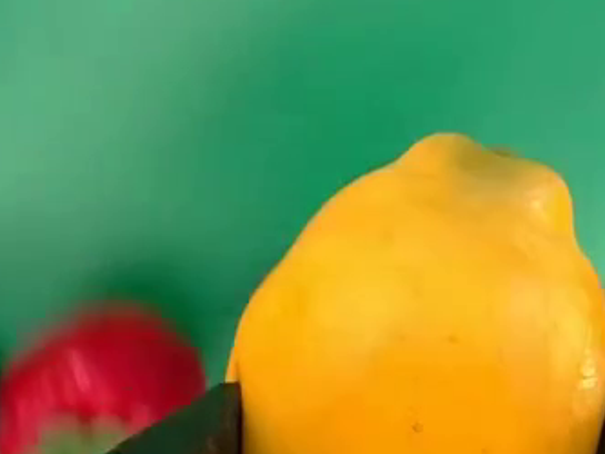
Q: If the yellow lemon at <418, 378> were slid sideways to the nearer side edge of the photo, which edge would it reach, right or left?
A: right
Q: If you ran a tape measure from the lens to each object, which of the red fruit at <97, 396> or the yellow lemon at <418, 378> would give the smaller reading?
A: the yellow lemon
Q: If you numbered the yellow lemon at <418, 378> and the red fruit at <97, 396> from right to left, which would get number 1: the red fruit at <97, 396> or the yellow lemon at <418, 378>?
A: the yellow lemon
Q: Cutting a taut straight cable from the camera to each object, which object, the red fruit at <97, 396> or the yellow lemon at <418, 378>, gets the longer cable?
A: the red fruit
